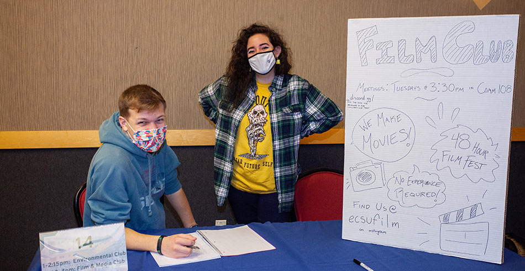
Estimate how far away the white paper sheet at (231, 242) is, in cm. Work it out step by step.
Endpoints: (197, 231), (275, 248)
Physical size ≈ 31.5 cm
Apparent size = √((275 - 197)² + (248 - 231)²) = 80 px
Focal length ≈ 370 px
Distance = focal length · physical size / apparent size = 370 · 31.5 / 80 = 145.7 cm
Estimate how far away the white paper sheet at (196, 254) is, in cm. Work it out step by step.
Endpoints: (151, 254), (210, 245)
Physical size ≈ 21.2 cm
Apparent size = √((210 - 151)² + (254 - 245)²) = 60 px
Distance = focal length · physical size / apparent size = 370 · 21.2 / 60 = 130.7 cm
